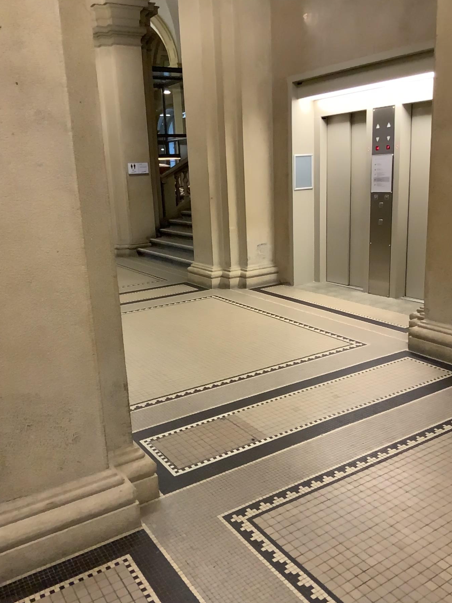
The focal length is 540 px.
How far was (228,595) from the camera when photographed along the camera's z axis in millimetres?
2067

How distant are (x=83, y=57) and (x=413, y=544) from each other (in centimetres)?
248

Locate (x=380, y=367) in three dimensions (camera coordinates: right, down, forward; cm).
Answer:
(123, 52, 429)

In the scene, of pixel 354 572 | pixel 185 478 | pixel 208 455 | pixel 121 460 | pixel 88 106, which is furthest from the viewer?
pixel 208 455

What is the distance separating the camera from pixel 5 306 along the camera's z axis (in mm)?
2103

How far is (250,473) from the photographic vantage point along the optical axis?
2.89m

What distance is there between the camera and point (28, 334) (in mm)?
2175

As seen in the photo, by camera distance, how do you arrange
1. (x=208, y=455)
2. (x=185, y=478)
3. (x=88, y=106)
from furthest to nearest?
(x=208, y=455), (x=185, y=478), (x=88, y=106)

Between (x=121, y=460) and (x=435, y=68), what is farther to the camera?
(x=435, y=68)

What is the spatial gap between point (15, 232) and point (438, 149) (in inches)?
135

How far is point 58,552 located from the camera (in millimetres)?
2307

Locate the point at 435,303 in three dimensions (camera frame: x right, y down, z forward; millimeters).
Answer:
(1719, 19, 4415)

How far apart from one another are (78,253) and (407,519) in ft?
6.18

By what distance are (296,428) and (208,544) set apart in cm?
118

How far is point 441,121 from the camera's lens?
4180mm

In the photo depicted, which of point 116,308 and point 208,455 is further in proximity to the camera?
point 208,455

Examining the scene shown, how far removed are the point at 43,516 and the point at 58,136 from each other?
1.58 metres

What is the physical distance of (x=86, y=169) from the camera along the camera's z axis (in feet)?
7.56

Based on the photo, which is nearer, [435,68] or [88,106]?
[88,106]

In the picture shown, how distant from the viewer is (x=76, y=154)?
7.41ft

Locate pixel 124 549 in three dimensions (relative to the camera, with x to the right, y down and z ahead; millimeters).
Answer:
(-441, 1076, 2345)

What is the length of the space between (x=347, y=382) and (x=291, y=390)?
17.0 inches

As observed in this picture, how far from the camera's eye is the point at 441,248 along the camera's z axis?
14.2 ft
